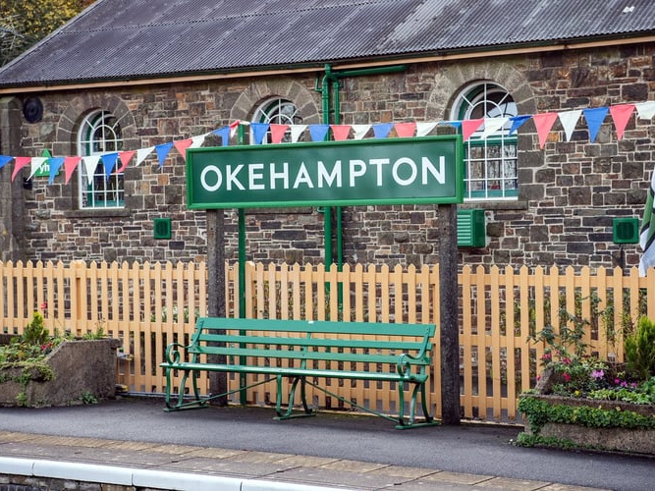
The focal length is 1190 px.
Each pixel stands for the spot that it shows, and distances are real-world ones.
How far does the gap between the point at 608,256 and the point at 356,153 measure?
555 centimetres

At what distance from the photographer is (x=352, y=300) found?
55.2 feet

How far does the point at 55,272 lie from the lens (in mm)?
13559

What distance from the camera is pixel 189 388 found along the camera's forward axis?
1243 cm

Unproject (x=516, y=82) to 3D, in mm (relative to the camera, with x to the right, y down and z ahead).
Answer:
(2507, -2161, 15777)

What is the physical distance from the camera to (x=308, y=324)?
1102 cm

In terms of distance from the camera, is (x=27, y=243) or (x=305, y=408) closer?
(x=305, y=408)

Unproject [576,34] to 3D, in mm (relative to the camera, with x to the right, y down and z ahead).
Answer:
(3144, -2655, 14957)

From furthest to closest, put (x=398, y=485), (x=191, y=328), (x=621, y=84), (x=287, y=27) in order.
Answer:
(x=287, y=27), (x=621, y=84), (x=191, y=328), (x=398, y=485)

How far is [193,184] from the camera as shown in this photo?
39.0 feet

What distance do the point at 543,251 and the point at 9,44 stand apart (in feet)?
59.7

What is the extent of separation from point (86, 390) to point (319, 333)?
256 cm

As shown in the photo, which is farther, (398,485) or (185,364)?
(185,364)

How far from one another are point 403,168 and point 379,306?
6.87 meters

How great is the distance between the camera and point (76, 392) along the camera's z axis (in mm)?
11934

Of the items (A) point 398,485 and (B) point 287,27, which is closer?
(A) point 398,485

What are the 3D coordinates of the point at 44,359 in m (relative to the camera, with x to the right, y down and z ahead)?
(-2.78, 1.12, 11.65)

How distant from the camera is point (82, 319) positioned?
517 inches

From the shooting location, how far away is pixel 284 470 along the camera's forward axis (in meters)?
8.36

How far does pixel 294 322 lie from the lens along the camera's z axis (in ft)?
36.4

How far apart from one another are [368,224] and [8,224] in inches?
268

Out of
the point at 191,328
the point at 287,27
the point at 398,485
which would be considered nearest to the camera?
the point at 398,485

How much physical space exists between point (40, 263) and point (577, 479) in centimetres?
769
